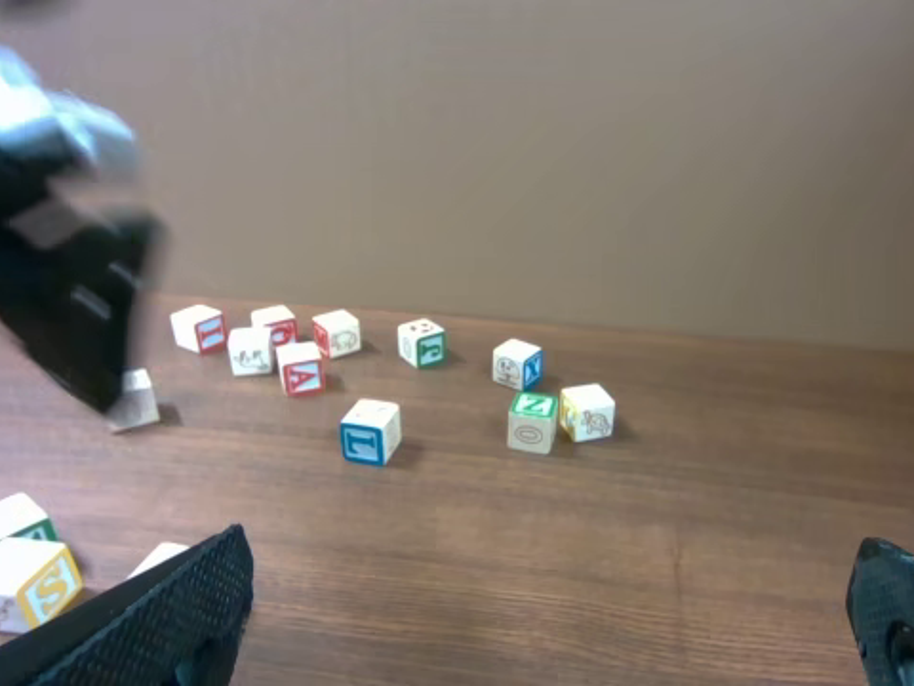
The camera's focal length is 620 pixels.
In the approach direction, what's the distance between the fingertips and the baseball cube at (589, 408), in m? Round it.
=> About 0.31 meters.
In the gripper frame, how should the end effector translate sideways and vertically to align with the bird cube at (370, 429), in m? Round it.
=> 0.12 meters to the left; 0.15 meters down.
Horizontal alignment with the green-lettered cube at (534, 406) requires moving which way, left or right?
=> Left.
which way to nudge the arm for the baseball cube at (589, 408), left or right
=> Right.
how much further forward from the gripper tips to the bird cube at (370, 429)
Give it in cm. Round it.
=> About 27 centimeters.
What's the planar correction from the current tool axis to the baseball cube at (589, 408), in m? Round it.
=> 0.02 meters to the right; 0.16 meters down.
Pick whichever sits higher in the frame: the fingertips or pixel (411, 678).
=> The fingertips.
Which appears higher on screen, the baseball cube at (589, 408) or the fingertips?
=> The baseball cube at (589, 408).
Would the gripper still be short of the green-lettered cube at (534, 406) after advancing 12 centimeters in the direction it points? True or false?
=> True.
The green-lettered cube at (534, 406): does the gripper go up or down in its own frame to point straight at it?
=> Down.
